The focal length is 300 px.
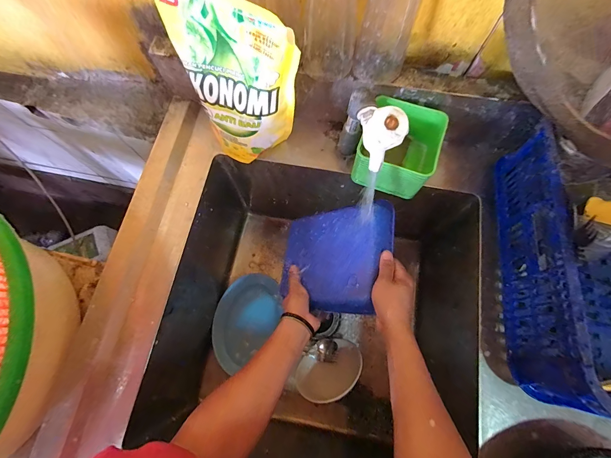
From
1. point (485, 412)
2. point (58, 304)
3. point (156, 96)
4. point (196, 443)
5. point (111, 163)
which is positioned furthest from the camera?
point (111, 163)

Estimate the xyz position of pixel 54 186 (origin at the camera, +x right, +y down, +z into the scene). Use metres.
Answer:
(-0.953, -0.162, 1.137)

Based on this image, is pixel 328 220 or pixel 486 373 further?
pixel 328 220

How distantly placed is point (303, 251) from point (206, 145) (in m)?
0.281

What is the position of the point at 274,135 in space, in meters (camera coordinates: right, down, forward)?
(-0.052, -0.158, 0.504)

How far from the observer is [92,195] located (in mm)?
1258

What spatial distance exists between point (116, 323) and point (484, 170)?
26.90 inches

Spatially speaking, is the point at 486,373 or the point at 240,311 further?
the point at 240,311

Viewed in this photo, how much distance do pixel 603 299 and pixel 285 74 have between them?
569 mm

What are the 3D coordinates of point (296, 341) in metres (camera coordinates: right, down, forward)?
(-0.015, 0.182, 0.485)

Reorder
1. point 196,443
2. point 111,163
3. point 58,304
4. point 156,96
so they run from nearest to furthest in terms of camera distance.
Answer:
point 196,443, point 58,304, point 156,96, point 111,163

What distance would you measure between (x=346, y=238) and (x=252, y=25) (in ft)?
1.136

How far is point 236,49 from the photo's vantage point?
14.89 inches

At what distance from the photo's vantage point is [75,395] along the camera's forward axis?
0.432 m

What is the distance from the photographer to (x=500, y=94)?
45.8cm

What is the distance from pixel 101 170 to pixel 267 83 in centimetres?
91.2

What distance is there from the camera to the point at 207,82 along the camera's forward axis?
0.437 metres

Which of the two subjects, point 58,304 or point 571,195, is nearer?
point 571,195

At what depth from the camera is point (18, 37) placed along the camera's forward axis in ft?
2.064

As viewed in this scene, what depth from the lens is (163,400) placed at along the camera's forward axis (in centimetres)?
52.4

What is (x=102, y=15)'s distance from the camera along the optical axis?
1.763 feet

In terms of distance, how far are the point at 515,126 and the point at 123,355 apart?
730 millimetres

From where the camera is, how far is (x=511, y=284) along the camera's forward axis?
1.475 feet
